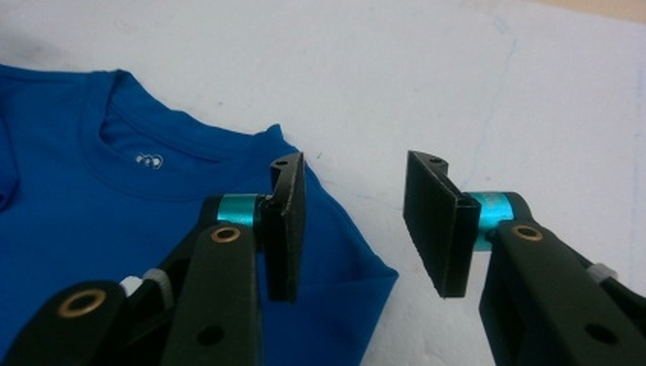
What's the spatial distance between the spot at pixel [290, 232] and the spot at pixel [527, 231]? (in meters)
About 0.053 metres.
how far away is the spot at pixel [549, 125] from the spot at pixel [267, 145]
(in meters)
About 0.154 metres.
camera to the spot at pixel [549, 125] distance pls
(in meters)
About 0.180 metres.
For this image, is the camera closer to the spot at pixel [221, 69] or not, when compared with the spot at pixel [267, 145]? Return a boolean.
False
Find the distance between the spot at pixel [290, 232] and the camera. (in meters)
About 0.080 metres.
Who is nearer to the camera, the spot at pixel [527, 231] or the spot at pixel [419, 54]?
The spot at pixel [527, 231].
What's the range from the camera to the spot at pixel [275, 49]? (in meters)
About 0.232 metres.
